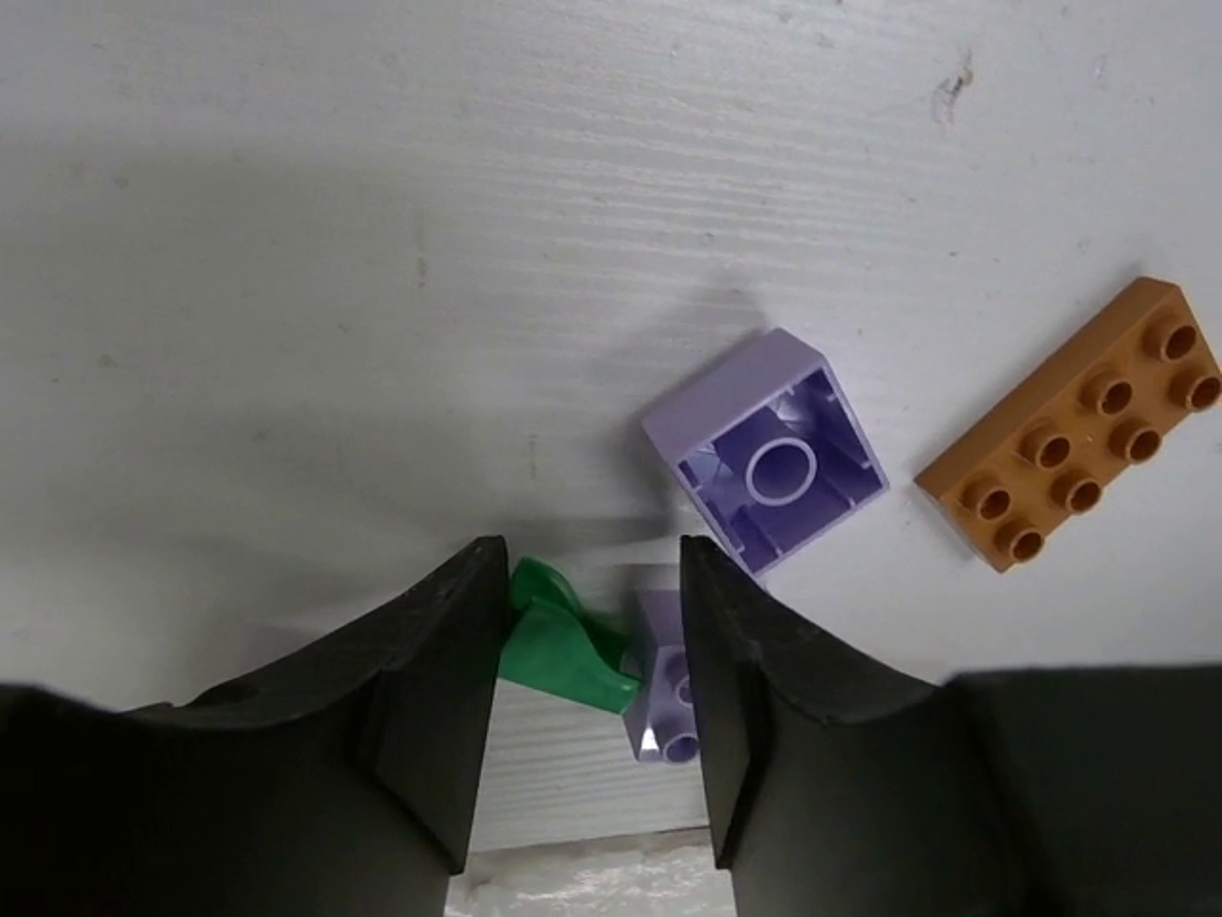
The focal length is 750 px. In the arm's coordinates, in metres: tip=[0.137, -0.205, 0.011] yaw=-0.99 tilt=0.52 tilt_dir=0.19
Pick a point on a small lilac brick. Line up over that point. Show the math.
Small lilac brick: at (760, 440)
Going straight down, the gripper lands at: (583, 540)
Offset right in the image ≈ 0.029 m
Offset up in the image ≈ 0.028 m
Image right, in the arm's axes = (cos(yaw), sin(yaw)) = (cos(-0.99), sin(-0.99)) = (0.549, -0.836)
Image up, in the arm's axes = (-sin(yaw), cos(yaw)) = (0.836, 0.549)
Move = offset right × image right + offset up × image up = 0.029 × (0.549, -0.836) + 0.028 × (0.836, 0.549) = (0.039, -0.009) m
Goal = tip + move = (0.137, -0.205) + (0.039, -0.009) = (0.176, -0.214) m
Length of the move = √(0.039² + (-0.009)²) = 0.040 m
Lined up before the move (within 0.02 m)? 0.040 ≥ 0.02, so no
